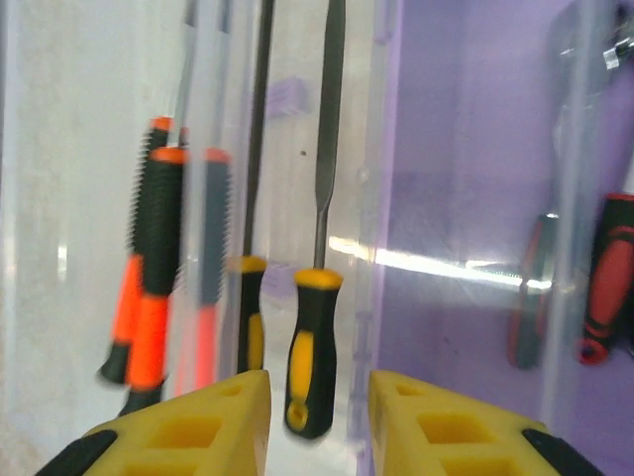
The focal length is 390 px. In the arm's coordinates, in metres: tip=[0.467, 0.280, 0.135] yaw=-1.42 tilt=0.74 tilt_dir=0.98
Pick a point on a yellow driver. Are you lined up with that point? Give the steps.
Yellow driver: at (312, 346)
Spot straight below the gripper: (451, 318)
Offset right in the image ≈ -0.023 m
Offset up in the image ≈ 0.000 m
Image right, in the arm's axes = (cos(yaw), sin(yaw)) = (cos(-1.42), sin(-1.42)) = (0.150, -0.989)
Image up, in the arm's axes = (-sin(yaw), cos(yaw)) = (0.989, 0.150)
Move = offset right · image right + offset up · image up = -0.023 · (0.150, -0.989) + 0.000 · (0.989, 0.150) = (-0.003, 0.023) m
New position = tip + move = (0.467, 0.280) + (-0.003, 0.023) = (0.464, 0.303) m
Length of the move = √((-0.003)² + 0.023²) = 0.023 m
Lined up (within 0.02 m)? 0.023 ≥ 0.02, so no
